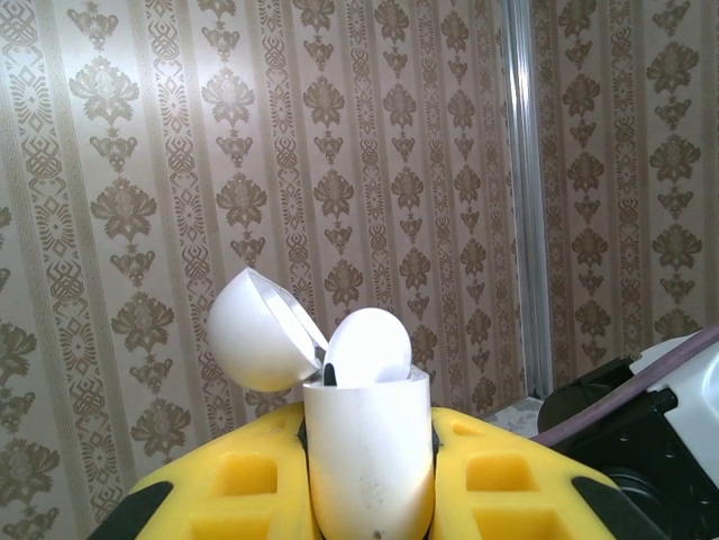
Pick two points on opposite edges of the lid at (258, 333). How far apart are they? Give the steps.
Real span: about 2.0 cm
Edges: (223, 288), (297, 382)
Span in pixels = sqrt((297 - 223)^2 + (382 - 288)^2) = 120 px
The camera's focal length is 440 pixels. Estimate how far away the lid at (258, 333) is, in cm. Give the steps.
Distance = focal length * real span / span in pixels = 440 * 2.0 / 120 = 7.3 cm
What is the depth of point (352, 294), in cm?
68.5
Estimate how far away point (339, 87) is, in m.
0.656
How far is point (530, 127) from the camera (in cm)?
84.4
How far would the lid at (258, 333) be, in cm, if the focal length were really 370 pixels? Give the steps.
Distance = focal length * real span / span in pixels = 370 * 2.0 / 120 = 6.2 cm
